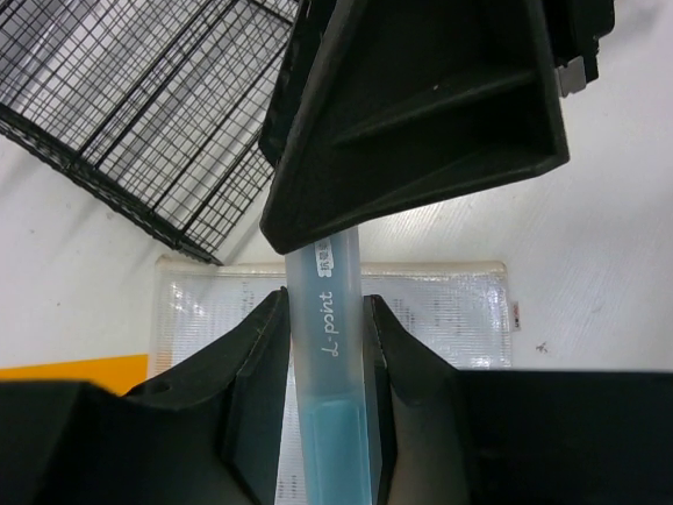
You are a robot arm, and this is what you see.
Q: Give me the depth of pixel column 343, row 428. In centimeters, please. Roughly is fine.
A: about 14 centimetres
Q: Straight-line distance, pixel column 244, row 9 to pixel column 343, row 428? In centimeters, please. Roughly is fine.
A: about 47 centimetres
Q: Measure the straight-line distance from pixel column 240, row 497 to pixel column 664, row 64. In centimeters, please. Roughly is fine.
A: about 54 centimetres
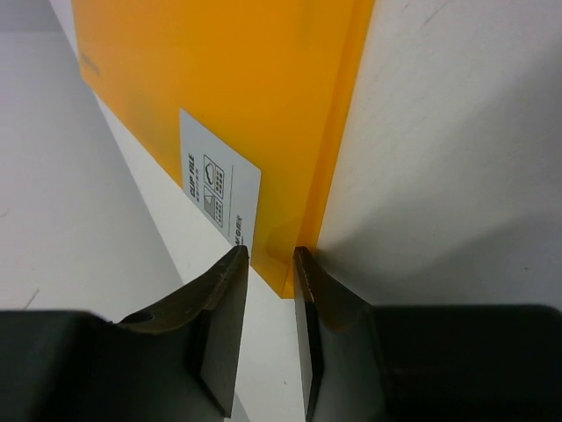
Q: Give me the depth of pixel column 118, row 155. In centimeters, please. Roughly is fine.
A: about 50 centimetres
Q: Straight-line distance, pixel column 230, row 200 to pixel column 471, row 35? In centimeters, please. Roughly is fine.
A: about 12 centimetres
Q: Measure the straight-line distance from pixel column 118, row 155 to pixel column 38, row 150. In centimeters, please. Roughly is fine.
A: about 10 centimetres
